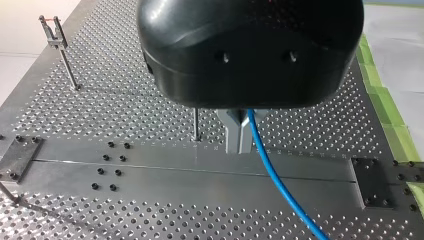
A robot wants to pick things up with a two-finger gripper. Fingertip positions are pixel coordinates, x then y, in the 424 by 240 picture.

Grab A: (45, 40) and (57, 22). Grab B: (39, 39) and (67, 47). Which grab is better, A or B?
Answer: A

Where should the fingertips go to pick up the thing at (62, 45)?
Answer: [[40, 28], [67, 35]]

